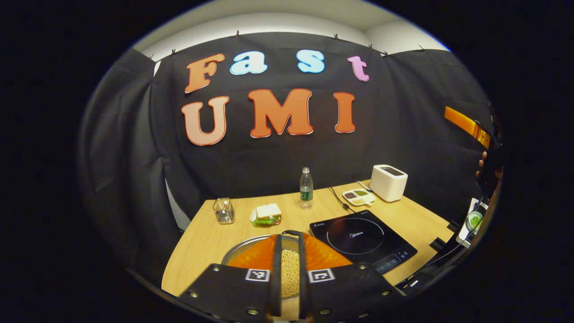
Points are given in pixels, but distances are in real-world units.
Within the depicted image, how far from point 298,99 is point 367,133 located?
0.500m

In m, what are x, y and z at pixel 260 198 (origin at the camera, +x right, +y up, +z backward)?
(-0.147, -0.225, -0.768)

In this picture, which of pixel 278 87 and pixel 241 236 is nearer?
pixel 241 236

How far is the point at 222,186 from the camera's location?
825 mm

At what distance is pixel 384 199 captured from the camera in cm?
58.3

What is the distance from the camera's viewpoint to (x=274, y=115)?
0.707 meters

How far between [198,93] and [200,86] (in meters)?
0.051

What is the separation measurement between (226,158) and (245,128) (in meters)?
0.223

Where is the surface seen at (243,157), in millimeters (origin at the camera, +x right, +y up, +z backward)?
(-242, 35, -770)

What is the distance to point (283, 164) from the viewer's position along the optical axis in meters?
0.810

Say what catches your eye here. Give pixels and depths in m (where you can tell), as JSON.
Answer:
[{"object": "white toaster", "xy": [388, 181], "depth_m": 0.567}, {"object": "light wooden tabletop", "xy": [215, 233], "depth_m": 0.448}, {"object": "white divided dish", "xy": [358, 196], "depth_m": 0.659}, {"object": "small clear glass holder", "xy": [223, 210]}, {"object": "clear plastic water bottle", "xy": [306, 186]}, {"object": "sandwich", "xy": [267, 214], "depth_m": 0.535}]

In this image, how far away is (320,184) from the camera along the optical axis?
2.901 feet

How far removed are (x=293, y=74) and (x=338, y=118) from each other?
383mm

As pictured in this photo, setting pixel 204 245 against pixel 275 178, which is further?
pixel 275 178

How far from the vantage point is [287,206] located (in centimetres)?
67.3

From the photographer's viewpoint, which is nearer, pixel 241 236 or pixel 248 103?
pixel 241 236

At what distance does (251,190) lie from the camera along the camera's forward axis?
0.850 meters

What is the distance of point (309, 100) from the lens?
27.45 inches
